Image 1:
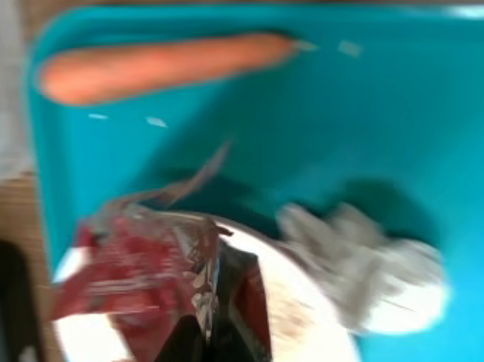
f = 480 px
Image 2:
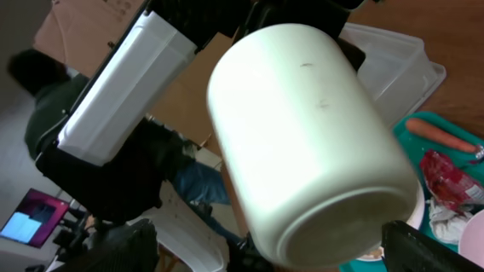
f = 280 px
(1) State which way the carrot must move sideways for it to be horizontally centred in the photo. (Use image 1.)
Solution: right
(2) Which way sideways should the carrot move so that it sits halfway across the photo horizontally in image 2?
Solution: left
